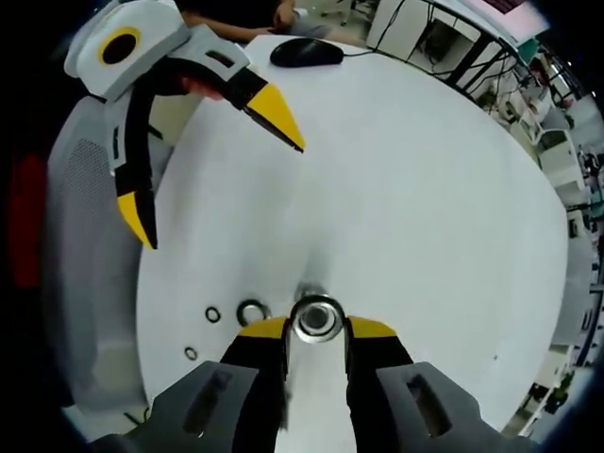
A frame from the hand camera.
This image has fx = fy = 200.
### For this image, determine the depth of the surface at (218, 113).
approximately 0.208 meters

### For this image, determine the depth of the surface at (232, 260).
approximately 0.190 meters

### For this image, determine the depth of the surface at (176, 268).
approximately 0.186 meters

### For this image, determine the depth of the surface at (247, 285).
approximately 0.188 meters

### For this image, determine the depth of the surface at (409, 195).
approximately 0.205 meters

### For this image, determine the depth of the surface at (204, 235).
approximately 0.192 meters

